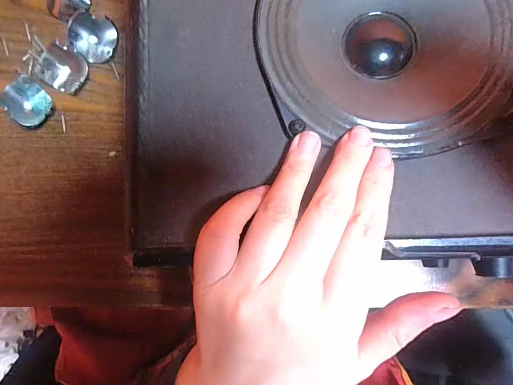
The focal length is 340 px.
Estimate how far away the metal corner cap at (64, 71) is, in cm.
24.7
